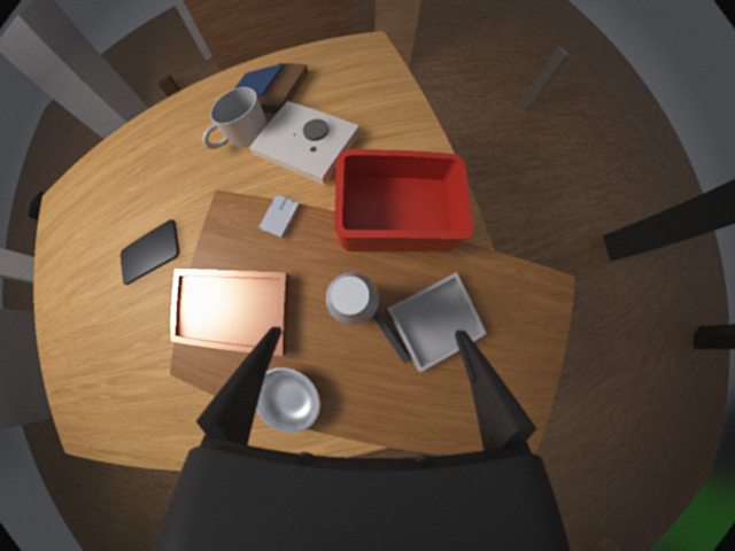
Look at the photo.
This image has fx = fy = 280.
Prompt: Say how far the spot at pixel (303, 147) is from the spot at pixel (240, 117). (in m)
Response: 0.108

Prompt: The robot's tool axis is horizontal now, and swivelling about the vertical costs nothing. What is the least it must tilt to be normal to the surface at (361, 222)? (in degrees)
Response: 90

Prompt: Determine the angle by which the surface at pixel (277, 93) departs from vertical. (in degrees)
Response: 90

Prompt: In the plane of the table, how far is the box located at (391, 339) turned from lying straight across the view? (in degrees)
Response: 56

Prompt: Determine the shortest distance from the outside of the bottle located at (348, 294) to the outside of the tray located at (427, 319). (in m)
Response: 0.016

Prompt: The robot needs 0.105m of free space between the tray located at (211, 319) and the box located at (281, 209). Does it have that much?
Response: no

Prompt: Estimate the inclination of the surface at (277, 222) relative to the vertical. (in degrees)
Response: 90

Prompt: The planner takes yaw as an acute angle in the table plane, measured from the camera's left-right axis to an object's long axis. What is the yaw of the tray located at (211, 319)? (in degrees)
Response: 2

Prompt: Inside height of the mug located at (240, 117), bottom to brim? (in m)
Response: 0.068

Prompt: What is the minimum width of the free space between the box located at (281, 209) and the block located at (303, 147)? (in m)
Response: 0.043

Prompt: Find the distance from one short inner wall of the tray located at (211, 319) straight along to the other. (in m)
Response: 0.168

